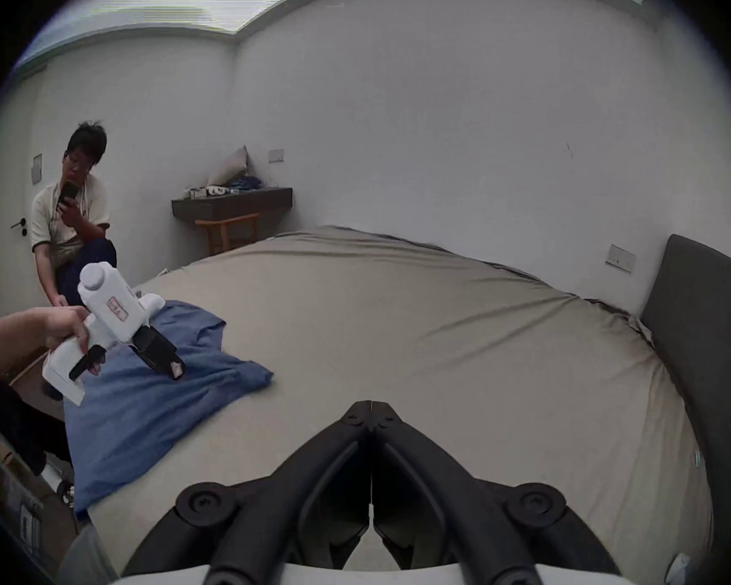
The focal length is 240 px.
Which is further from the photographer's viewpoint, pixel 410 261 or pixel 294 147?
pixel 294 147

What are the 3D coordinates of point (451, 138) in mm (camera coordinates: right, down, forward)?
(403, -747, 960)

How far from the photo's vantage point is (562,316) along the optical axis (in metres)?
0.673

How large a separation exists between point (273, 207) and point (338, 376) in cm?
142.2

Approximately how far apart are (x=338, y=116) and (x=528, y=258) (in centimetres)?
131.1

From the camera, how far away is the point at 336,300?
663 mm

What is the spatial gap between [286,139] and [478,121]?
125.5cm

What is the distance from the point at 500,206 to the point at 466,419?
0.996m

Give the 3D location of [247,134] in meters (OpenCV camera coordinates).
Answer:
(-0.996, -1.346, 1.607)

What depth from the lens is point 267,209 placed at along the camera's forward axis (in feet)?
4.778

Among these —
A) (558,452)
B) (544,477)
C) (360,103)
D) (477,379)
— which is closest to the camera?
(544,477)

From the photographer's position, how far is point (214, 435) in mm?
275

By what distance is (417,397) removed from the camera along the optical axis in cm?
38.1

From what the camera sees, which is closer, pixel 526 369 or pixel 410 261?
pixel 526 369

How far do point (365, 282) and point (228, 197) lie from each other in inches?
41.14

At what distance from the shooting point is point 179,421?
26.8 centimetres

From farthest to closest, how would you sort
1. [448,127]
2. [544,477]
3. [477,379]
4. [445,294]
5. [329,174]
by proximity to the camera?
1. [329,174]
2. [448,127]
3. [445,294]
4. [477,379]
5. [544,477]

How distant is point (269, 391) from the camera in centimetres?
36.9

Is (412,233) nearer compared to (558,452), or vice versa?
(558,452)

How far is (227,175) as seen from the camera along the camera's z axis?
151.7 cm

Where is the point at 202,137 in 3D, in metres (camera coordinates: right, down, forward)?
(-1.378, -1.333, 1.461)

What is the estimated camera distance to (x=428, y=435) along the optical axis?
1.029ft

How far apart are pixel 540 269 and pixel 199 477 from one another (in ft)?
4.454
